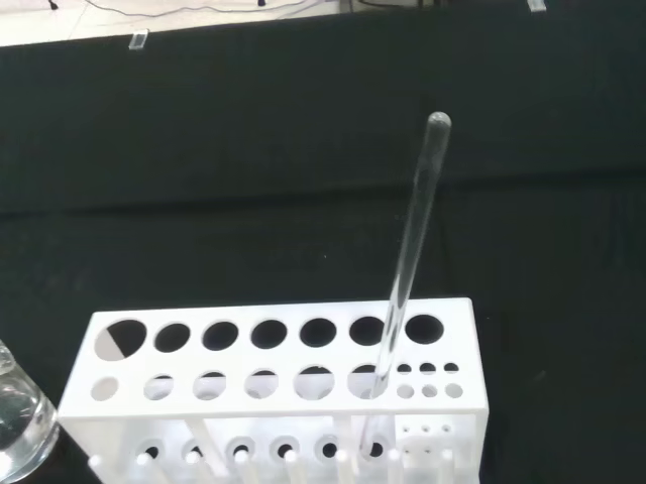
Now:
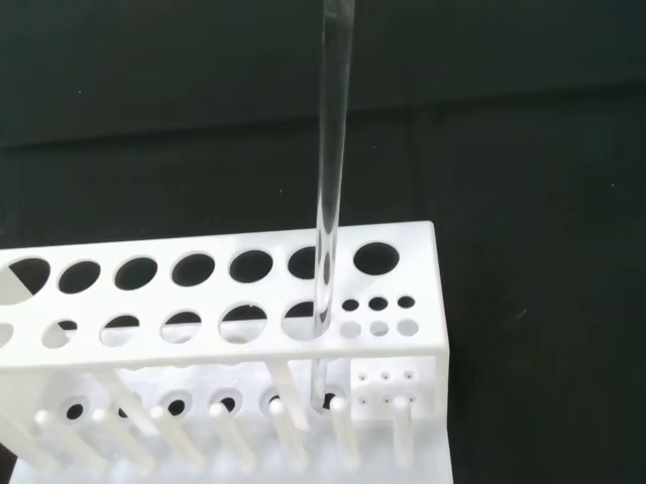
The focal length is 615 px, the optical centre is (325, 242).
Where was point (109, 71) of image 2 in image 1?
[166, 141]
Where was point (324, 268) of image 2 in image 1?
[391, 339]
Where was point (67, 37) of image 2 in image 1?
[126, 108]
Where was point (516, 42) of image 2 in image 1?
[532, 127]
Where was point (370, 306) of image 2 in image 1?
[421, 370]
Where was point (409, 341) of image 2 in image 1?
[455, 402]
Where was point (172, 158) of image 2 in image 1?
[226, 224]
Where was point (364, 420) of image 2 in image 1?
[409, 468]
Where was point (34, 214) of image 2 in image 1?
[105, 272]
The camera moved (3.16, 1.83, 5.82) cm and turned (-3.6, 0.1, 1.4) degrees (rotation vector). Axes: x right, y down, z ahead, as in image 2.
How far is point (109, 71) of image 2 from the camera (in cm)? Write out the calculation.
Same point in image 1: (166, 141)
Lens distortion: small
With the camera's turn undone = (166, 141) rotated by (3.6, -0.1, -1.4) degrees = (160, 105)
Disparity in x = 160 - 109 = 51 px
Pixels from centre = 160 - 325 = -165 px
Depth = (focal length × move right - pixels from centre × move ahead) / disparity = (615 × 3.16 - (-165) × 5.82) / 51 = (1943.4 - (-960.3)) / 51 = 2903.7 / 51 = 56.9 cm
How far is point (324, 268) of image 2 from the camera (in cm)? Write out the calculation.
Same point in image 1: (391, 339)
Lens distortion: small
With the camera's turn undone = (391, 339) rotated by (3.6, -0.1, -1.4) degrees = (391, 298)
Disparity in x = 391 - 324 = 67 px
Pixels from centre = 391 - 325 = 66 px
Depth = (focal length × move right - pixels from centre × move ahead) / disparity = (615 × 3.16 - 66 × 5.82) / 67 = (1943.4 - 384.12) / 67 = 1559.28 / 67 = 23.3 cm
